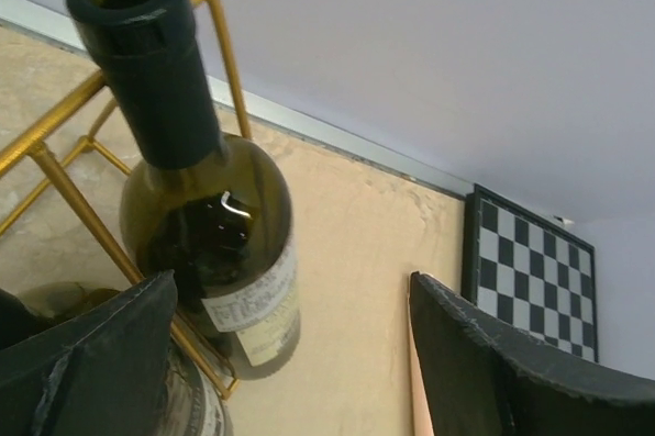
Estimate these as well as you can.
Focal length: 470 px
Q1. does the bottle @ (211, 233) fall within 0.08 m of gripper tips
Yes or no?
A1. yes

